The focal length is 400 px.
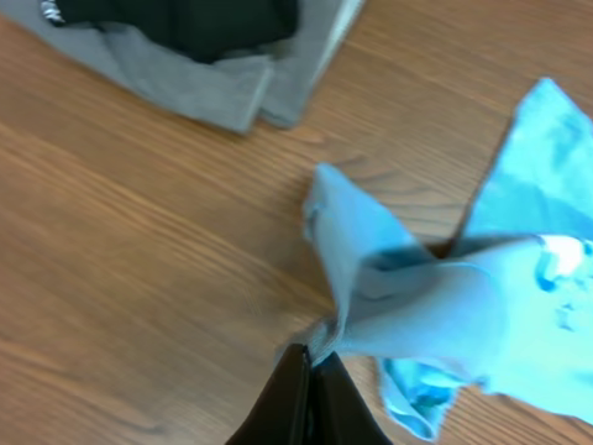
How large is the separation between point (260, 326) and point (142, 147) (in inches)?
7.50

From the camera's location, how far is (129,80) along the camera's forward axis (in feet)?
1.07

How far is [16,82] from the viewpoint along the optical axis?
38.1cm

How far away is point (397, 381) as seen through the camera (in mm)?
312

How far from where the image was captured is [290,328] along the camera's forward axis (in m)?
0.34

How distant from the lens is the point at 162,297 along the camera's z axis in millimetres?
351

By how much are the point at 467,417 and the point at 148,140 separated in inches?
14.24

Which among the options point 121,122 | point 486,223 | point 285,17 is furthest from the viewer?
point 121,122

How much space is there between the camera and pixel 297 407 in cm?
6.6

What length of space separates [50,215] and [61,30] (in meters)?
0.16

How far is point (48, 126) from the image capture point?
0.37 m

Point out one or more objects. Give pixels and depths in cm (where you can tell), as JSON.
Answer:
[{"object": "grey garment", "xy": [201, 80], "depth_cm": 30.7}, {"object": "blue cloth", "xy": [498, 308]}]

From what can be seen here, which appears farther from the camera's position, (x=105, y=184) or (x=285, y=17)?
(x=105, y=184)

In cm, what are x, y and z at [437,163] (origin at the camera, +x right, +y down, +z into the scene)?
(12.4, -5.1, 34.6)

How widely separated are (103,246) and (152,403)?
141 millimetres

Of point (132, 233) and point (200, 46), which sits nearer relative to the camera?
point (200, 46)

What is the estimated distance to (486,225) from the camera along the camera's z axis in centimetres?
33.6

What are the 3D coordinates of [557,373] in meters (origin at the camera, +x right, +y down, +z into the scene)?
(0.212, 0.123, 0.313)
